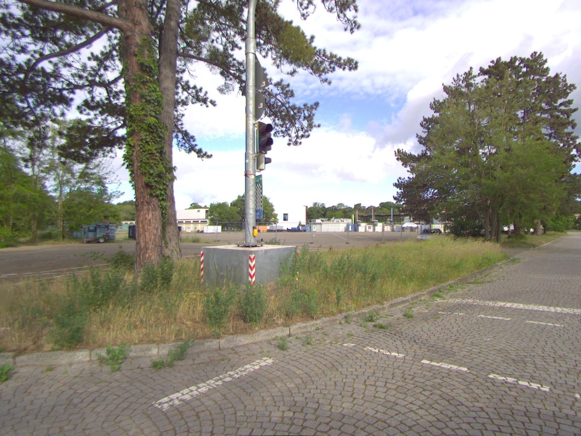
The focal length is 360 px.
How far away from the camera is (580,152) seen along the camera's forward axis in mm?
37795

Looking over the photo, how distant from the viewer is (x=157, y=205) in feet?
29.0

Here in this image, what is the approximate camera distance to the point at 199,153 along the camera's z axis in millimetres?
16573

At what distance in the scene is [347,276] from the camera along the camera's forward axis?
24.4ft

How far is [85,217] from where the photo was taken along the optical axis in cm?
2828

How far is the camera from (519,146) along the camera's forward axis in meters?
28.8

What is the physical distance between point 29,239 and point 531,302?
30412 mm

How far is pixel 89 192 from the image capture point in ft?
84.3

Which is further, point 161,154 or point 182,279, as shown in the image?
point 161,154

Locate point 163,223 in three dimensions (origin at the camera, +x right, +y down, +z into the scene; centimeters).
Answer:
(-355, 14, 996)

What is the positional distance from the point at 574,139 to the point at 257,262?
4326 cm

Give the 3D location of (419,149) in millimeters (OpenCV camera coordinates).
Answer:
(16196, -8214, 45224)

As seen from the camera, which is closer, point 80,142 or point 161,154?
point 161,154

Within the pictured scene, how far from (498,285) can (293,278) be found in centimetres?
608

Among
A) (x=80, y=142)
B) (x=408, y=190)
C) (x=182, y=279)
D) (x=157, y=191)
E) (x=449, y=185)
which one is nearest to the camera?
(x=182, y=279)

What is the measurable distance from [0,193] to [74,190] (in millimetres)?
4565

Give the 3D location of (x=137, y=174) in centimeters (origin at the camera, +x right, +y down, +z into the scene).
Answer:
(-367, -99, 851)

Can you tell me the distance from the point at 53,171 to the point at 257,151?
26.7 m

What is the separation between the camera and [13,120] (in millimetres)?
12243

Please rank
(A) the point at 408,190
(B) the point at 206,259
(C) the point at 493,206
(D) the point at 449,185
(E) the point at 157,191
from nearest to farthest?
(B) the point at 206,259, (E) the point at 157,191, (C) the point at 493,206, (D) the point at 449,185, (A) the point at 408,190

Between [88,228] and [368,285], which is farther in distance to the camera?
[88,228]

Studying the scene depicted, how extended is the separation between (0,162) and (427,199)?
3749 cm

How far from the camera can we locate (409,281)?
8.52m
